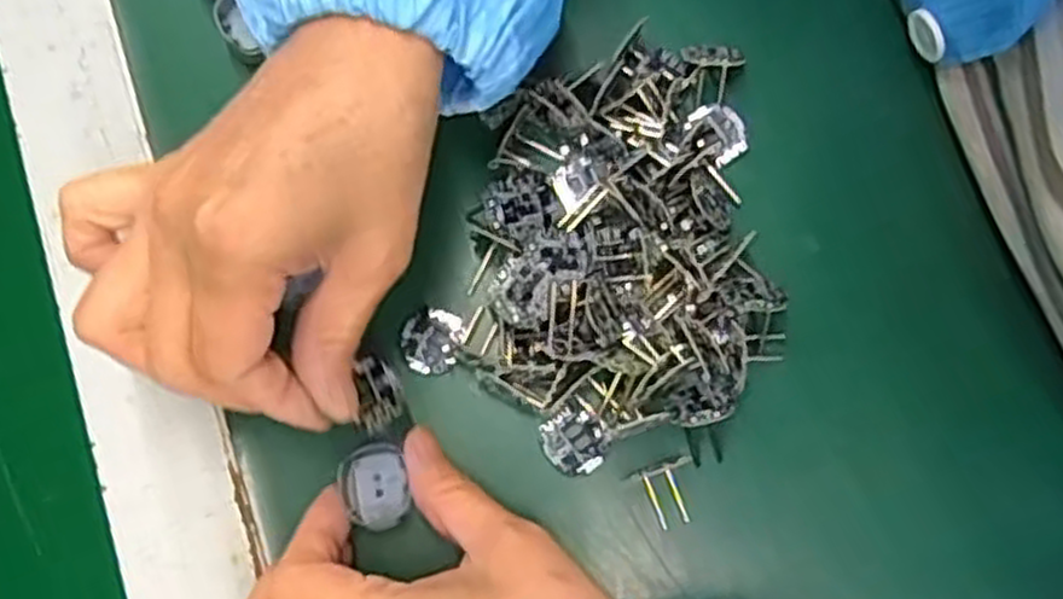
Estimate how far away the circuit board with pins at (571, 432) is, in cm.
33.1
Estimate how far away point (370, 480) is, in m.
0.32
